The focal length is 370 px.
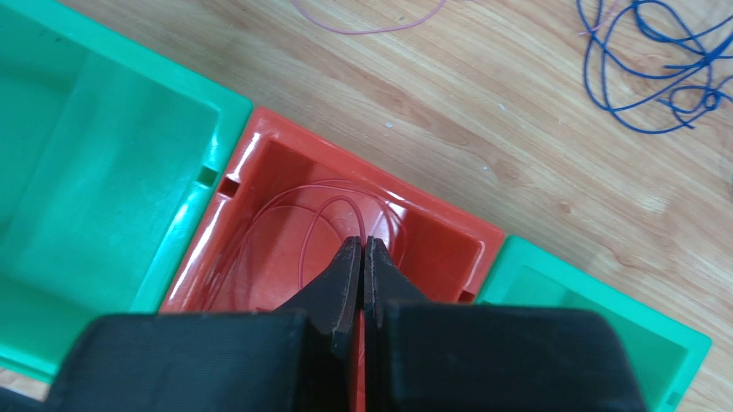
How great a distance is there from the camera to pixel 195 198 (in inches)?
5.81

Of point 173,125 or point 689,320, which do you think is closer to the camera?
point 173,125

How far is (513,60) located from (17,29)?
0.845 feet

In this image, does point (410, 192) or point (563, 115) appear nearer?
point (410, 192)

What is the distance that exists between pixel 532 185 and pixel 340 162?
0.154 m

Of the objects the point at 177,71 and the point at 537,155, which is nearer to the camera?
the point at 177,71

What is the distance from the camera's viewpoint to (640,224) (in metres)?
0.256

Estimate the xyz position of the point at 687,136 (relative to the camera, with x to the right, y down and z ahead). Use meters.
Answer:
(0.226, -0.047, 0.253)

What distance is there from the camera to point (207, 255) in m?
0.151

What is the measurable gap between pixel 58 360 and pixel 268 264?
0.374 ft

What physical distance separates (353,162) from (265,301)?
0.412ft

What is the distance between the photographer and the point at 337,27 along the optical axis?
22.2 centimetres

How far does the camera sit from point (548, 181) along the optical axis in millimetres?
246

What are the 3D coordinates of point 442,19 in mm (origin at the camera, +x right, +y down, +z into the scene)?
(50, -115, 228)

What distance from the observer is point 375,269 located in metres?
0.107

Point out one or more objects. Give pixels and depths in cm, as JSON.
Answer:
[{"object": "red bin", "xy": [378, 175], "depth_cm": 15.4}]

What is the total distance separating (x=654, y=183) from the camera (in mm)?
254

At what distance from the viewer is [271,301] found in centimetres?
23.3
